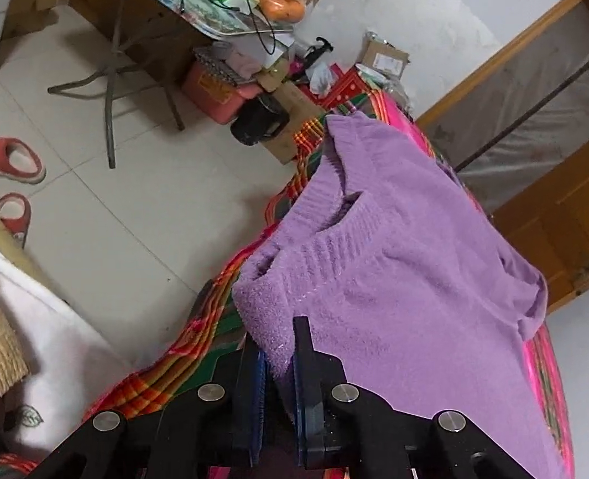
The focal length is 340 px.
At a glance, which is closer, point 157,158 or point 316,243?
point 316,243

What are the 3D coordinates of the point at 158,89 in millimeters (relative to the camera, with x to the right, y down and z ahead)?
(-567, -628, 1259)

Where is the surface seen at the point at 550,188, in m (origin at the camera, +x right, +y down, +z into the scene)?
(1.520, -0.297, 1.596)

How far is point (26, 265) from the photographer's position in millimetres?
324

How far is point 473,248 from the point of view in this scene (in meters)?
0.30

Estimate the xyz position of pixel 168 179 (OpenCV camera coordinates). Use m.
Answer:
(-0.414, -0.197, 1.062)

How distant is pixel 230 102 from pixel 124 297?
3.134 ft

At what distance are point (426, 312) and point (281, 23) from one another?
1022mm

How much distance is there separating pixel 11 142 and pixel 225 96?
88.9cm

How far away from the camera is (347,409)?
0.244ft

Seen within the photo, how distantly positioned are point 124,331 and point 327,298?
2.361 feet

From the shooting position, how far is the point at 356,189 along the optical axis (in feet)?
0.70

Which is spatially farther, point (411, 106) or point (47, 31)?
point (411, 106)

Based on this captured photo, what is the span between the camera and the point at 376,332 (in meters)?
0.15

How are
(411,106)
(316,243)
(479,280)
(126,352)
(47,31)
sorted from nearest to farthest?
1. (316,243)
2. (479,280)
3. (126,352)
4. (47,31)
5. (411,106)

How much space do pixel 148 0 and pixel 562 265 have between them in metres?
1.97

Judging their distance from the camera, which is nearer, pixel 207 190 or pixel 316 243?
pixel 316 243

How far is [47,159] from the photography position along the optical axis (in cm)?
77.1

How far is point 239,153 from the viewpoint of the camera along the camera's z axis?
1.41 m

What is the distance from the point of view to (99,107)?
1.00 metres

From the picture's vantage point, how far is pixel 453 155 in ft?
6.22

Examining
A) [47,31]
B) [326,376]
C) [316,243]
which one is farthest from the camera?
[47,31]

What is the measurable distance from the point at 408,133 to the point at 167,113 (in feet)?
3.41
